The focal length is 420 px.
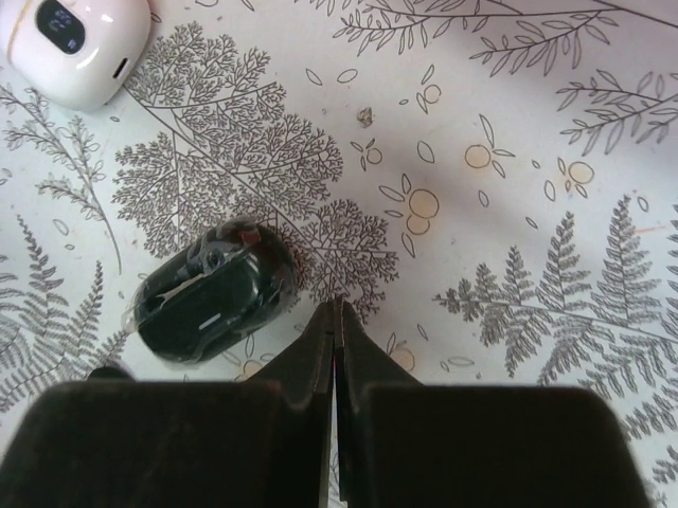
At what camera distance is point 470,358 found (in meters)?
0.15

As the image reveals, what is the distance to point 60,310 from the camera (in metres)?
0.19

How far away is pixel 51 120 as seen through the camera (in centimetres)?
17.1

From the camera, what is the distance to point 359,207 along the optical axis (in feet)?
0.50

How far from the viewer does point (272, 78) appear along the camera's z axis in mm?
151

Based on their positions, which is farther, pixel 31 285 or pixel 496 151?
pixel 31 285

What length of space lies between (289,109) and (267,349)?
94 mm

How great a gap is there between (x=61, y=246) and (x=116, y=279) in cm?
2.9

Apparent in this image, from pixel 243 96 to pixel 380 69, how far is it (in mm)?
52

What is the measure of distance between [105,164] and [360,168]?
0.11m

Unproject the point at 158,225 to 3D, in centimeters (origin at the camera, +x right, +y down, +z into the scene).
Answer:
(-7.4, -1.3, 17.0)

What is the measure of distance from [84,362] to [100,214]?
69 mm

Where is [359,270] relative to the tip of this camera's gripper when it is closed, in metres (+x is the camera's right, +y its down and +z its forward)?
(0.009, -0.015, 0.008)

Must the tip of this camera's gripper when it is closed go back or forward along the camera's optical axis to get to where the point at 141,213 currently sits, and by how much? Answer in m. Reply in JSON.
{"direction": "forward", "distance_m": 0.021}

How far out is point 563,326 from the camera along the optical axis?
146 millimetres

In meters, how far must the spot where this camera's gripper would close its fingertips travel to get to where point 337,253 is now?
0.02

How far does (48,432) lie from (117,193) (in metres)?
0.16

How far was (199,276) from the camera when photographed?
142mm

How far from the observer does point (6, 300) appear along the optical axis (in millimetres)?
191

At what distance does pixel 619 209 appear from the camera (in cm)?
13.7

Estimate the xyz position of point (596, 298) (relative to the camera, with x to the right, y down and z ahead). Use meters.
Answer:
(0.089, 0.014, 0.143)

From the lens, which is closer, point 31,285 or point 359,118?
point 359,118

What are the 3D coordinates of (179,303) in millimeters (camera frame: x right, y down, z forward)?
(-56, 16, 145)

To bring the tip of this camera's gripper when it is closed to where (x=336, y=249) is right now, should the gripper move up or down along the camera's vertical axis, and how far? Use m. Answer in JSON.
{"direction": "up", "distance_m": 0.023}

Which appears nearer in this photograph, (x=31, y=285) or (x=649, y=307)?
(x=649, y=307)
